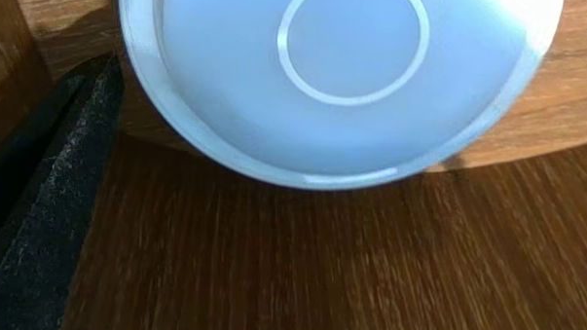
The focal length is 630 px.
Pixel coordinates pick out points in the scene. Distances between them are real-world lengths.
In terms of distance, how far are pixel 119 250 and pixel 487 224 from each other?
0.337 ft

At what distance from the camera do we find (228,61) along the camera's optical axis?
0.374 ft

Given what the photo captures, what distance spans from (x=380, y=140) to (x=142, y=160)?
0.280 ft

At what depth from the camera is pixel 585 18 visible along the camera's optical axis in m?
0.175

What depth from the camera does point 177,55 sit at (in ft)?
0.372

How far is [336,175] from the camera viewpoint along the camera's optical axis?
0.130 meters

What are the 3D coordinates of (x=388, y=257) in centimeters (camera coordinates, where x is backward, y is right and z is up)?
(-17.6, 2.6, -2.5)

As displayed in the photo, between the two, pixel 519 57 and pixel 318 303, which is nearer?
pixel 519 57

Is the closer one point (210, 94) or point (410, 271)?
point (210, 94)

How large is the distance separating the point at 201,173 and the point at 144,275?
4.2 centimetres

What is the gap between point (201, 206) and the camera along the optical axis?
179 mm

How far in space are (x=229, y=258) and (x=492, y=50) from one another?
8.8cm

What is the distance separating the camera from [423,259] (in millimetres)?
176

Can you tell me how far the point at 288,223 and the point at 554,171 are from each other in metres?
0.086

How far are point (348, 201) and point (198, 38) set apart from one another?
0.305 ft

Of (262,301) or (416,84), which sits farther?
(262,301)

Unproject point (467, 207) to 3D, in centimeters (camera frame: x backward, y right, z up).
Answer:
(-19.1, 5.3, -1.3)

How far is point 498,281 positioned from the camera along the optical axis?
0.555 feet

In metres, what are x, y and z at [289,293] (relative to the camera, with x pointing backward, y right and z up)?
(-0.164, -0.001, -0.032)

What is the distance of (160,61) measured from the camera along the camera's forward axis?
0.115 m

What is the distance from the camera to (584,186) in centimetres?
19.0
